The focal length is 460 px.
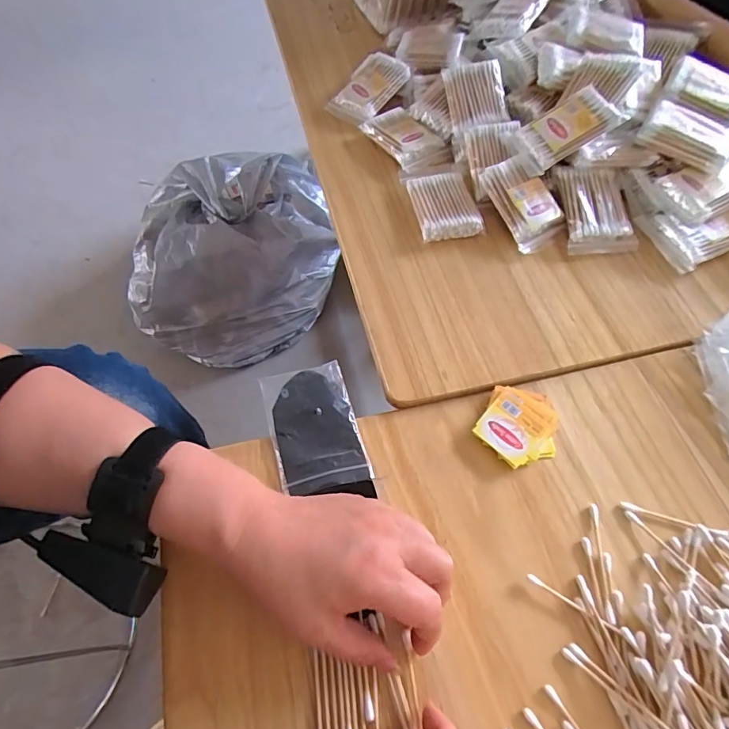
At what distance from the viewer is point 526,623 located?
29.2 centimetres

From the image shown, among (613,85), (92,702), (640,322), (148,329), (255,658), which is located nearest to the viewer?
(255,658)

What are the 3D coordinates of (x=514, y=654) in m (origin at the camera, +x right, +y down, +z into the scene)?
(0.090, 0.176, 0.284)

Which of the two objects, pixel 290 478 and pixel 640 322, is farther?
pixel 640 322

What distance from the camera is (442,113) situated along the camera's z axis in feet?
1.633

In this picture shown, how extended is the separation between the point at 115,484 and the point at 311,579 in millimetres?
122

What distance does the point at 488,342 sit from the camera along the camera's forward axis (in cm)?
38.6

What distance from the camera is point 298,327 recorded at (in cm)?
98.5

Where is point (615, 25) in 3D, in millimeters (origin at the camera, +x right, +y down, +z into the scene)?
(262, -357, 497)

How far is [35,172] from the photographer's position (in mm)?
1305

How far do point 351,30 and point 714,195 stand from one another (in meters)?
0.524

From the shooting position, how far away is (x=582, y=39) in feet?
1.612

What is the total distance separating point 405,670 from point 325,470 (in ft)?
0.428

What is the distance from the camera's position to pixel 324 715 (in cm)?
26.5

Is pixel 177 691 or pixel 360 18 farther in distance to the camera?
pixel 360 18

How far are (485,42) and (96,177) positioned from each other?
1.184 meters

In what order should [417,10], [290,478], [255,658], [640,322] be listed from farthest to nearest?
1. [417,10]
2. [640,322]
3. [290,478]
4. [255,658]

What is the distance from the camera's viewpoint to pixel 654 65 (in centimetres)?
47.6

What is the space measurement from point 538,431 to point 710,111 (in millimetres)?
361

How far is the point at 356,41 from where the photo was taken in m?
0.680

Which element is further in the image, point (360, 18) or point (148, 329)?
point (148, 329)

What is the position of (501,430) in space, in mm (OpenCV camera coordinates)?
(100, 49, 345)

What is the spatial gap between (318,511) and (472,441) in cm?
13.4
